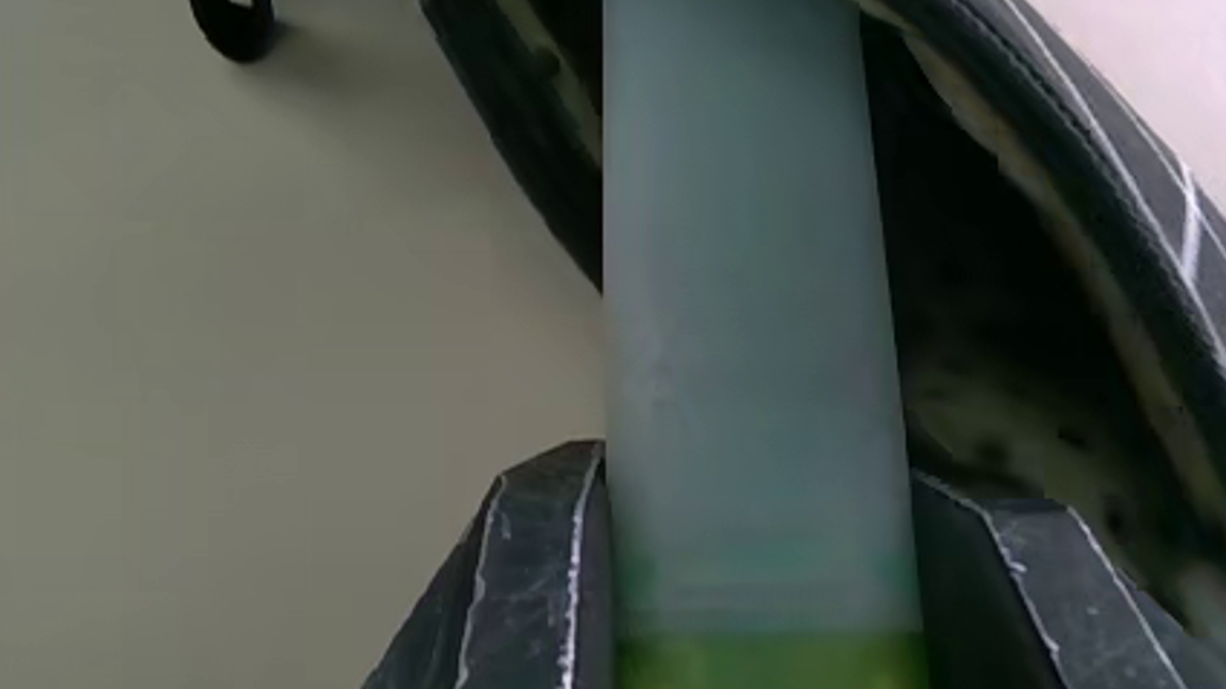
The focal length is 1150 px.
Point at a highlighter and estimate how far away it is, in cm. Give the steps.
Location: (748, 419)
Edges: (610, 472), (907, 465)
Span in pixels = √((907 - 610)² + (472 - 465)²) = 297 px
Physical span ≈ 2.3 cm
Depth = focal length · physical span / span in pixels = 1150 · 2.3 / 297 = 8.9 cm
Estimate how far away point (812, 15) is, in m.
0.096
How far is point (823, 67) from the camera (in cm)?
9.5
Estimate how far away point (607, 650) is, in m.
0.078
